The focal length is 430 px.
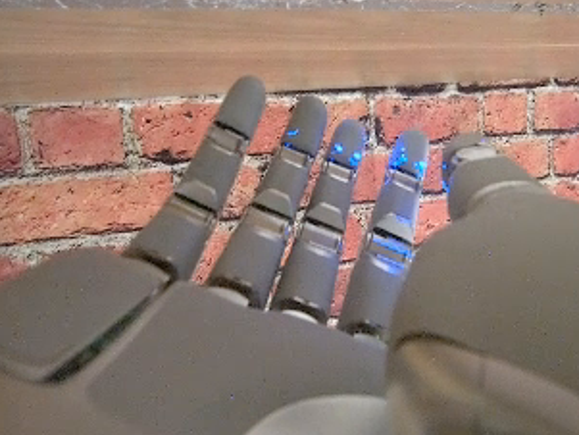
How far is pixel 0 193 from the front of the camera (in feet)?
1.529

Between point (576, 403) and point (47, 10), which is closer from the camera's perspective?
point (576, 403)

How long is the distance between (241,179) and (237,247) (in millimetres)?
414

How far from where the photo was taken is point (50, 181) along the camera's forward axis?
0.476m

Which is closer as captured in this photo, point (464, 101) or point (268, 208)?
point (268, 208)

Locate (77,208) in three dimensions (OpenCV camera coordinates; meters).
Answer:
(-0.222, -0.009, 0.483)

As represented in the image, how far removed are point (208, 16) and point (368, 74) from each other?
25.4 centimetres

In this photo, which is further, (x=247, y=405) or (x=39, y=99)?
(x=39, y=99)

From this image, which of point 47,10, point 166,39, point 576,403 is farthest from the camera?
point 166,39

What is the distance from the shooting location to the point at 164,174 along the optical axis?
50.1 cm

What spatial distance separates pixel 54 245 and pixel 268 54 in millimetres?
299

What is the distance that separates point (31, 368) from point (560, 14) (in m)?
0.398

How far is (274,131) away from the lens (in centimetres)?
52.9

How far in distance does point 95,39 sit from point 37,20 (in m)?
0.041

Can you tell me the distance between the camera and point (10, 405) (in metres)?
0.056

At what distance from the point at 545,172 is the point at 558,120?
3.21 inches

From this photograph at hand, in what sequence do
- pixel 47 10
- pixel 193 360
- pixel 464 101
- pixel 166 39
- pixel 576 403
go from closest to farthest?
pixel 576 403 < pixel 193 360 < pixel 47 10 < pixel 166 39 < pixel 464 101

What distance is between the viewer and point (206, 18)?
271 millimetres

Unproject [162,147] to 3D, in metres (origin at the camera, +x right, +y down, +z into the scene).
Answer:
(-0.140, -0.073, 0.499)

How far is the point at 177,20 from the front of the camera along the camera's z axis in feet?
0.889

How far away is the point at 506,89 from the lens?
614mm

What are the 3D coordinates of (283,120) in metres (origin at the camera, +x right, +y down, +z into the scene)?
(-0.004, -0.112, 0.531)

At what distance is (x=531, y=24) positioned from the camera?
338 millimetres
